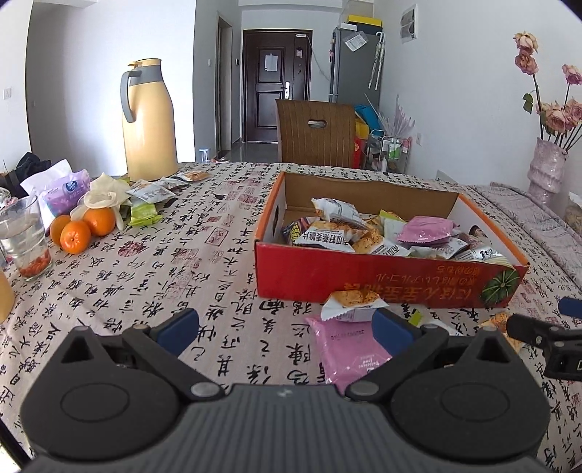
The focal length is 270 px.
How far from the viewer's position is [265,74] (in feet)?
13.144

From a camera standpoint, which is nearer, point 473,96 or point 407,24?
point 473,96

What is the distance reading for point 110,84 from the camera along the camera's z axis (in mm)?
2146

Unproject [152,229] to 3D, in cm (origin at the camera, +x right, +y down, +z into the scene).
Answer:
(-21.3, -2.2, 39.9)

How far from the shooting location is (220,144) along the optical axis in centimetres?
360.0

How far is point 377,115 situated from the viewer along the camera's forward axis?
218.6 centimetres

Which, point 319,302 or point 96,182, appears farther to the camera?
point 96,182

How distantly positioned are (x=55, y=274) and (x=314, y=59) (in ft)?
15.715

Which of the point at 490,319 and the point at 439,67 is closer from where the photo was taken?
the point at 490,319

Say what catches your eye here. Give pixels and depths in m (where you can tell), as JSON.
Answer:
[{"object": "pink packet", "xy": [342, 349], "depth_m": 0.207}, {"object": "bench", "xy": [204, 254], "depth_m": 0.342}, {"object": "glass", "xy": [24, 237]}, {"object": "orange-printed packet", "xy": [351, 302]}]

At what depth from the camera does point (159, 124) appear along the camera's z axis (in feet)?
1.810

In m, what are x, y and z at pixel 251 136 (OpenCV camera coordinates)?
(-0.604, -1.880, 4.530)

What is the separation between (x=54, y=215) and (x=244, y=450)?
1.614 ft

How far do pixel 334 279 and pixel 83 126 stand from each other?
3.575 metres

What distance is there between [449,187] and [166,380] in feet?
2.691

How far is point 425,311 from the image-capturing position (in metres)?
0.268

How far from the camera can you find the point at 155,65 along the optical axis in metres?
0.492

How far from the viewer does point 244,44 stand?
370.2cm
